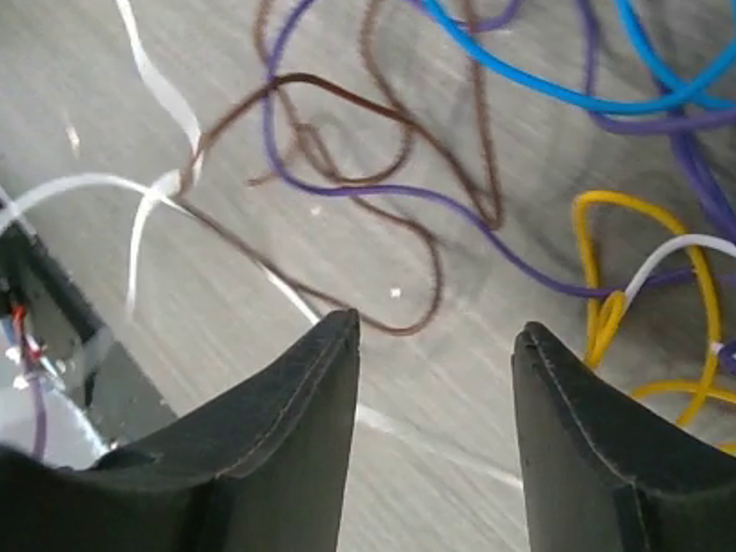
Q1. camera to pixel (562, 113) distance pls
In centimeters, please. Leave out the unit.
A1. 13

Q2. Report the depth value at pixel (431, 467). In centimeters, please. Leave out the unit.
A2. 21

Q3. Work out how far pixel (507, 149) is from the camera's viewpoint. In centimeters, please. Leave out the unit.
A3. 15

